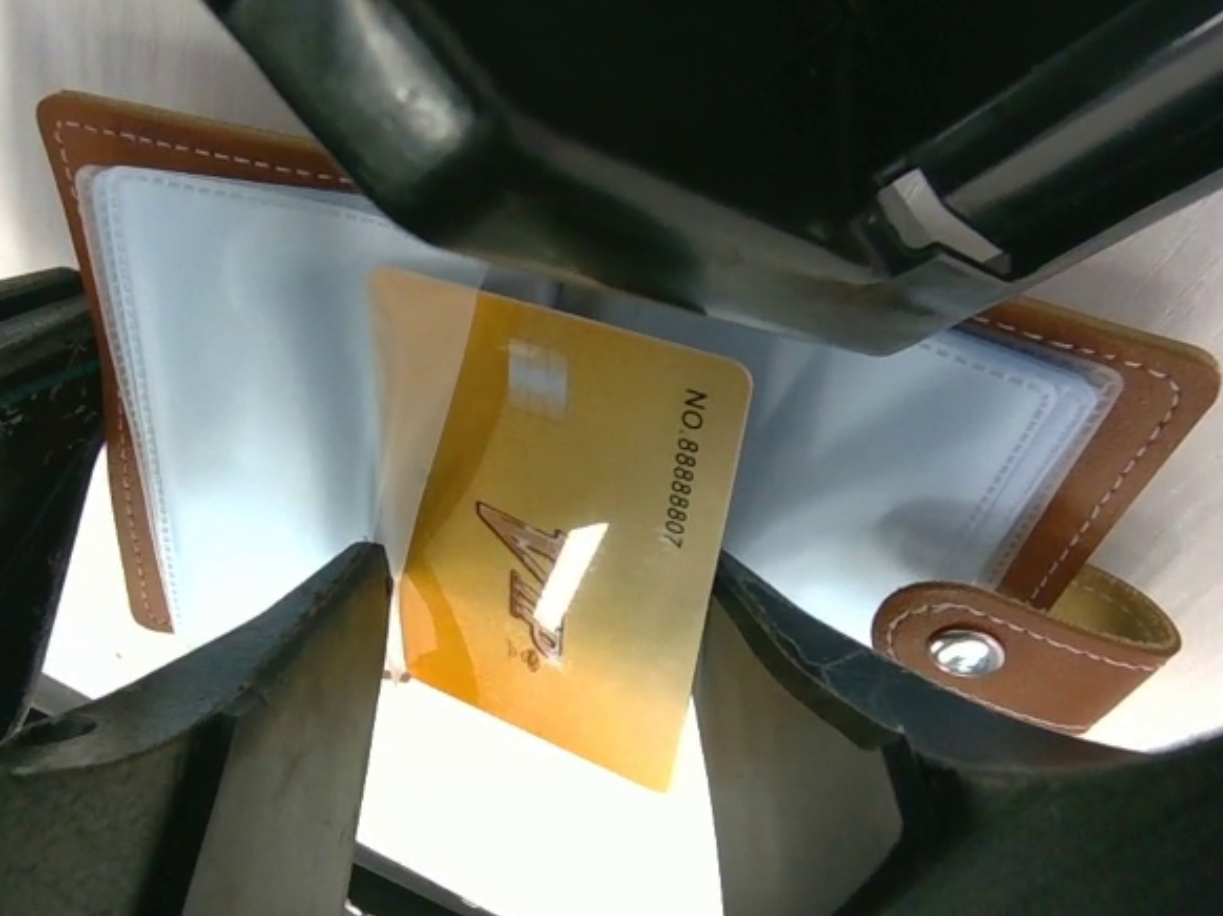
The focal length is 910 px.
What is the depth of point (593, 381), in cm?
12.1
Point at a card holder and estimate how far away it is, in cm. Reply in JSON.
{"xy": [1074, 633], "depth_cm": 11.9}
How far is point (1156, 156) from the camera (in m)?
0.069
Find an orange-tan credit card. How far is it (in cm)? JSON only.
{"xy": [555, 580], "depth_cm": 13.9}
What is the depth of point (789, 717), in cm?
8.6
